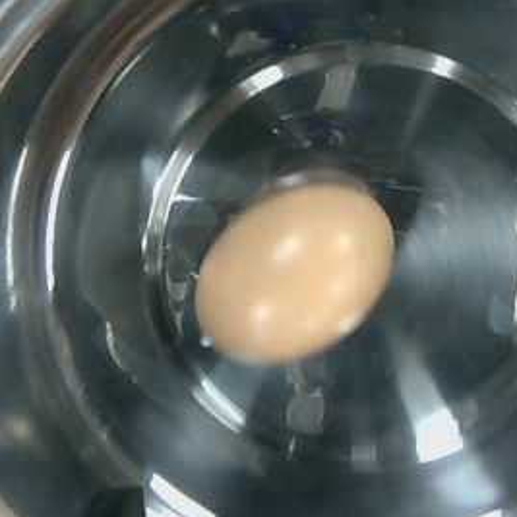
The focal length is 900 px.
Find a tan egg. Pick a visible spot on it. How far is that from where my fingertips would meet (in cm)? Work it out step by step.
Where the fingertips would meet: at (413, 507), depth ≈ 16.0 cm
Tan egg: at (293, 277), depth ≈ 23.5 cm
Ahead = object depth − fingertip depth = 23.5 − 16.0 = 7.5 cm
Right of the fingertips ≈ -2.6 cm
Down from the fingertips ≈ -3.3 cm
Total distance = √(ahead² + right² + down²) = √(7.5² + (-2.6)² + (-3.3)²) = 8.6 cm
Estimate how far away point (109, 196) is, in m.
0.249
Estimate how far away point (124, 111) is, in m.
0.240
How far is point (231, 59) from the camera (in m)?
0.251
